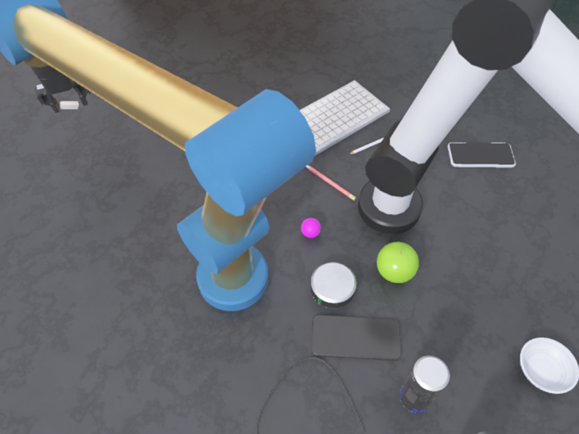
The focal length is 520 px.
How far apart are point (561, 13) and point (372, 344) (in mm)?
1183

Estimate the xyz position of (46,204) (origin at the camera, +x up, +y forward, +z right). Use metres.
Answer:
(0.027, 1.110, -0.523)

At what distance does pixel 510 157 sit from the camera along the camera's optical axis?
116.9cm

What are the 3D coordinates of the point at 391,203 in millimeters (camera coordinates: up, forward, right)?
(26, 1019, 201)

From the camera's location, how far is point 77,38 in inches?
29.89

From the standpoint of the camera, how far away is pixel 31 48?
2.738 feet

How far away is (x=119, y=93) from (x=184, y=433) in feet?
1.792

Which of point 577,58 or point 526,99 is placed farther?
point 526,99

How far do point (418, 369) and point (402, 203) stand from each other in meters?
0.362

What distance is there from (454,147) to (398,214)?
262 mm

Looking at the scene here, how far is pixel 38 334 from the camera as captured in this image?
943 mm

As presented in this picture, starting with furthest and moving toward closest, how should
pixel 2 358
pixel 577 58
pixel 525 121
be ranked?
pixel 525 121 → pixel 2 358 → pixel 577 58

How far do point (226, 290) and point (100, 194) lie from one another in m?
0.388

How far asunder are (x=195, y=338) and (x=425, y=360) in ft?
1.341

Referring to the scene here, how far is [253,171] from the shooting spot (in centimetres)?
54.7

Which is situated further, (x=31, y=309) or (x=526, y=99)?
(x=526, y=99)

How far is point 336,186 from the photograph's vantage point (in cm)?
112.5

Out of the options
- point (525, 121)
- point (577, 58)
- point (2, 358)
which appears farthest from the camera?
point (525, 121)

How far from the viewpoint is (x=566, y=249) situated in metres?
1.041

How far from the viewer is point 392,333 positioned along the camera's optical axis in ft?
3.057

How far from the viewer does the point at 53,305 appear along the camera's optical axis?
0.975 metres

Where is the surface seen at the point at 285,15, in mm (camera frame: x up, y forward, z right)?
(583, 1490, -12)
